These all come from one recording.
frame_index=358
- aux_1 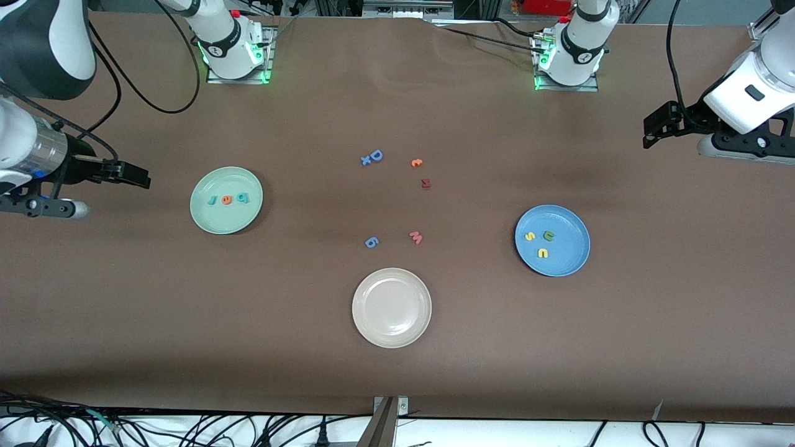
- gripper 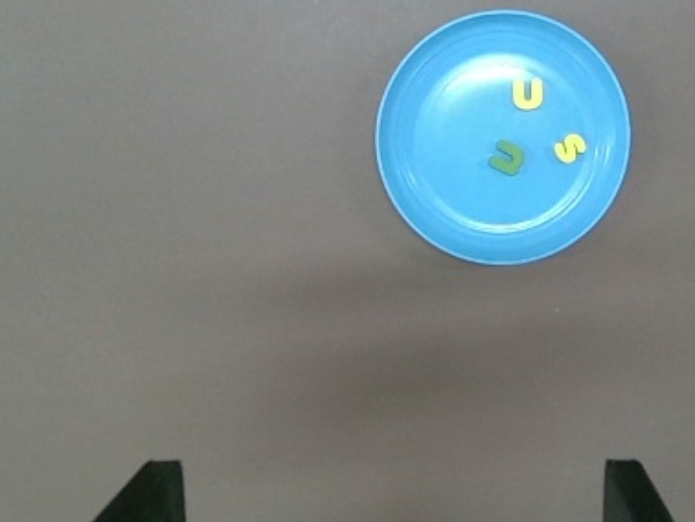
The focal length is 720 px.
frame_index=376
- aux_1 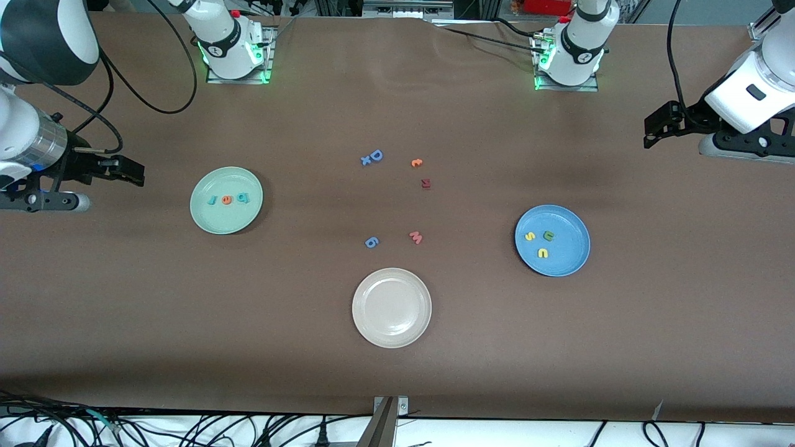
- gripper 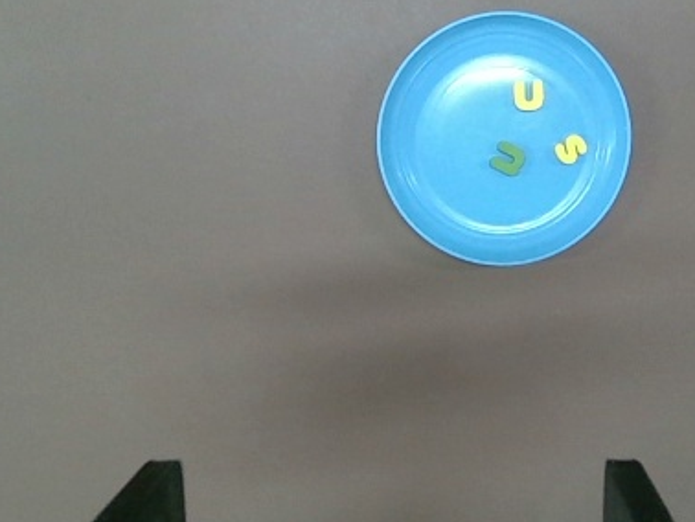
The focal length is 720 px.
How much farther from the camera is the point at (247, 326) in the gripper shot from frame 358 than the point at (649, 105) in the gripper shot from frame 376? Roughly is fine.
0.08 m
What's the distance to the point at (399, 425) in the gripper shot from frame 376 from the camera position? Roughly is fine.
0.63 m
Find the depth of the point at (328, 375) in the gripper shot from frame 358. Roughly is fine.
0.62 m
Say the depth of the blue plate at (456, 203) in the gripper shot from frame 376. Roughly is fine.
0.57 m
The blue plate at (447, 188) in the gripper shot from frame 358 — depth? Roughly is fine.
0.57 m
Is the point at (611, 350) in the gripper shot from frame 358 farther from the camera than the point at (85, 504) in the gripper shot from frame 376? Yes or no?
no
